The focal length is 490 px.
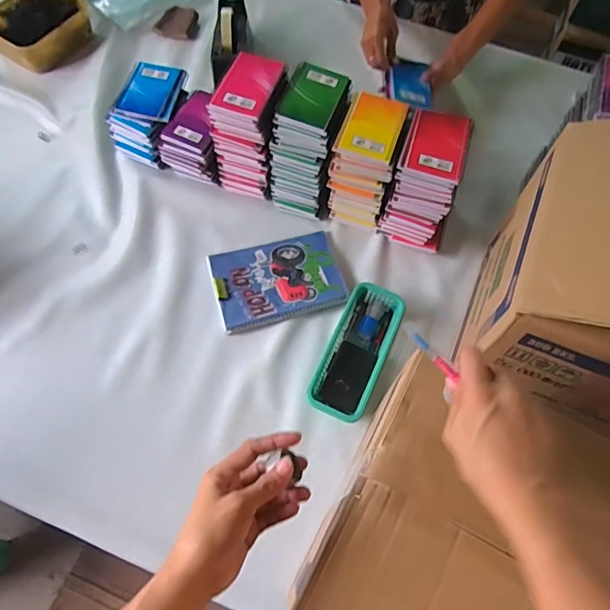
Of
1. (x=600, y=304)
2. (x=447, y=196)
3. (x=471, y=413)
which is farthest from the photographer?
(x=447, y=196)

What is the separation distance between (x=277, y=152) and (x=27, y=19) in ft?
2.35

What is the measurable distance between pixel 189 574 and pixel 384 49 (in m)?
1.00

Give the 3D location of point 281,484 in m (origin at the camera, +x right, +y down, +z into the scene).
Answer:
(-0.019, 0.147, 0.404)

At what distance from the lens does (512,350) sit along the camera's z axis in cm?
58.6

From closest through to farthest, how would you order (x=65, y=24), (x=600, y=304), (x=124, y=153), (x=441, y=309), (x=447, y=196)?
(x=600, y=304)
(x=447, y=196)
(x=441, y=309)
(x=124, y=153)
(x=65, y=24)

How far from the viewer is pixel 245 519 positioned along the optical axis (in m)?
0.38

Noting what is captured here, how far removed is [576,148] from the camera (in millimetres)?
603

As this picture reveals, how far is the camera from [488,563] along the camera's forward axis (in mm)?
410

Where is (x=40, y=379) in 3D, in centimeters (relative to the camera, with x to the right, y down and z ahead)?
(-42.8, 12.1, 79.3)

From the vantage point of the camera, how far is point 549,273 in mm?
529

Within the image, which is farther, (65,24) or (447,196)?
(65,24)

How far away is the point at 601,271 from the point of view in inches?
19.98

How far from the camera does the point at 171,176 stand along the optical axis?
1008mm

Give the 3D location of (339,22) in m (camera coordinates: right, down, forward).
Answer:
(0.090, -0.724, 1.258)

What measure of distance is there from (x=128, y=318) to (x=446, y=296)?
22.06 inches

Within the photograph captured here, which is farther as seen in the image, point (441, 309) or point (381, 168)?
point (441, 309)

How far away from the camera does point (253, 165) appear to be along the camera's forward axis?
89.9 cm

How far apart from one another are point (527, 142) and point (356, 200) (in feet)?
1.82

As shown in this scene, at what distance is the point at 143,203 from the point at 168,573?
2.472 ft

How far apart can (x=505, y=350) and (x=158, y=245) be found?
62.7 centimetres

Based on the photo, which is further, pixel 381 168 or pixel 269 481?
pixel 381 168

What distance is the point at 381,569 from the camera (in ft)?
1.33
